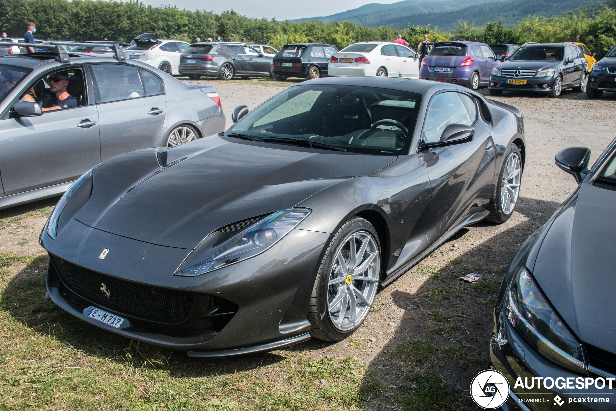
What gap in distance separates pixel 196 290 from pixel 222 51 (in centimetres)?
1835

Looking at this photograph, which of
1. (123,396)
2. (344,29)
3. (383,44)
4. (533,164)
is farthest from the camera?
(344,29)

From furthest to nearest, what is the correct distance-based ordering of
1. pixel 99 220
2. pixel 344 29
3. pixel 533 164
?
pixel 344 29
pixel 533 164
pixel 99 220

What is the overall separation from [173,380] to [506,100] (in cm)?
1350

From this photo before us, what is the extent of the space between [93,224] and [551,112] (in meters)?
11.8

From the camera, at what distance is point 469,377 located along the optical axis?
246 centimetres

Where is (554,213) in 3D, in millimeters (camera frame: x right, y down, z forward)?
(1338, 42, 2533)

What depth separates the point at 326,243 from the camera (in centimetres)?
244

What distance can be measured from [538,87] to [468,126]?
11692 mm

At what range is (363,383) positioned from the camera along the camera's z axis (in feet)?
7.88

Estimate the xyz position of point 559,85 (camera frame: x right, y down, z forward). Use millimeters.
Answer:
(7442, -3551, 13820)

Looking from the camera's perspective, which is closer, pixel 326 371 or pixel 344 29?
pixel 326 371

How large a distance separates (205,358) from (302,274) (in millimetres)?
718

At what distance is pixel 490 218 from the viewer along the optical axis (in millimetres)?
4578

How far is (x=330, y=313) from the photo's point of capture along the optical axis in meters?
2.60

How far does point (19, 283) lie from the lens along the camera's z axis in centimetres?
330

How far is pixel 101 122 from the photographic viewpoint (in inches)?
200

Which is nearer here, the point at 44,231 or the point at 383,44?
the point at 44,231

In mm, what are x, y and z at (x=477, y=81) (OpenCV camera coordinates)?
(5637, -4107, 15547)

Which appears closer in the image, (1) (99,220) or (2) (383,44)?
(1) (99,220)

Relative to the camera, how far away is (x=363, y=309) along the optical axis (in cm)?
290

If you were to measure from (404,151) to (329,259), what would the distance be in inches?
46.4

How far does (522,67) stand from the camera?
13.6m
